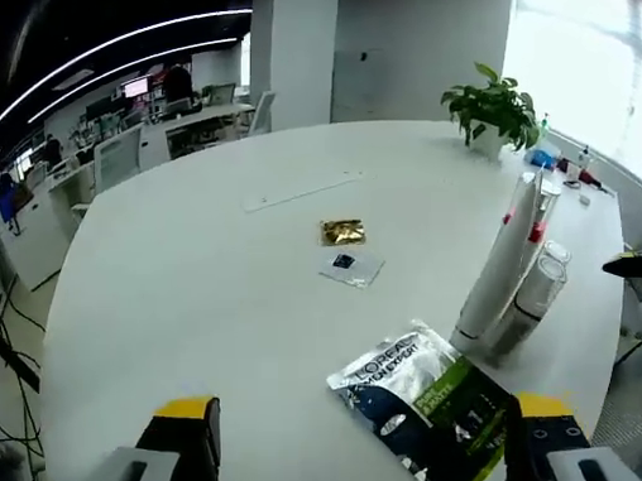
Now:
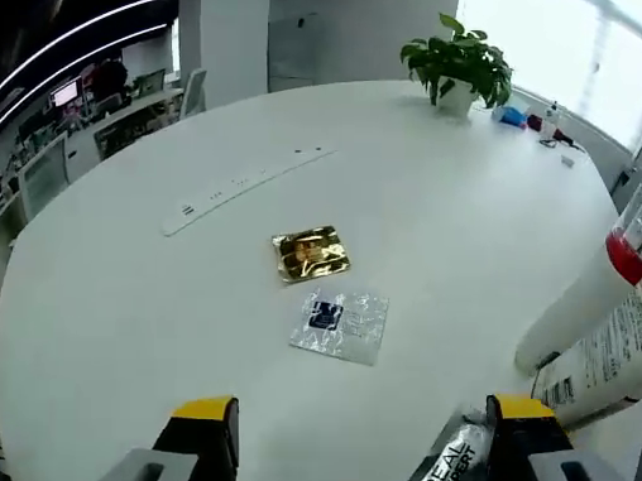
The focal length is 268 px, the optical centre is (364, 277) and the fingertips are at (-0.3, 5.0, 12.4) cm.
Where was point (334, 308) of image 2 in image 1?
[349, 258]
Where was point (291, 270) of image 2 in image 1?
[329, 239]
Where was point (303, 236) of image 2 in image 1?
[341, 223]
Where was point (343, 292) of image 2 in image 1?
[357, 252]
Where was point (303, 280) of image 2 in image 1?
[335, 245]
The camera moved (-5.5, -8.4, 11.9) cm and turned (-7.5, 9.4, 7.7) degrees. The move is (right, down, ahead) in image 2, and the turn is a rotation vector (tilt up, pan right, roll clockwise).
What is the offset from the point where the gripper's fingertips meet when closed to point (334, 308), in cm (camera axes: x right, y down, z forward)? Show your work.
Same point in image 1: (349, 258)
Lens distortion: small
With the camera's turn undone = (349, 258) rotated by (7.5, -9.4, -7.7) degrees = (299, 227)
Disparity in y = 227 - 308 = -81 px
Pixels from centre = 227 - 277 = -50 px
Depth = (focal length * move down - pixels from centre * move ahead) / disparity = (268 * (-8.4) - (-50) * 11.9) / (-81) = (-2251.2 - (-595)) / (-81) = -1656.2 / (-81) = 20.4 cm
Right of the camera = (x - centre x) * depth / focal length = (334 - 364) * 20.4 / 268 = -2.3 cm
Down from the camera = (y - centre y) * depth / focal length = (308 - 277) * 20.4 / 268 = 2.4 cm
Offset = (right, down, depth) - fingertips = (-2.3, 2.4, 20.4) - (-0.3, 5.0, 12.4) = (-2.0, -2.6, 8.0) cm
Is that point where the fingertips would close? no
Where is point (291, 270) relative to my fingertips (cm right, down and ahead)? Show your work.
Same point in image 1: (329, 239)
Lens distortion: small
With the camera's turn undone = (329, 239) rotated by (7.5, -9.4, -7.7) degrees = (274, 209)
Disparity in y = 209 - 270 = -61 px
Pixels from centre = 209 - 277 = -68 px
Depth = (focal length * move down - pixels from centre * move ahead) / disparity = (268 * (-8.4) - (-68) * 11.9) / (-61) = (-2251.2 - (-809.2)) / (-61) = -1442 / (-61) = 23.6 cm
Right of the camera ≈ -6.6 cm
Down from the camera ≈ -0.6 cm
Offset = (right, down, depth) - fingertips = (-6.6, -0.6, 23.6) - (-0.3, 5.0, 12.4) = (-6.3, -5.6, 11.2) cm
Is that point where the fingertips would close? no
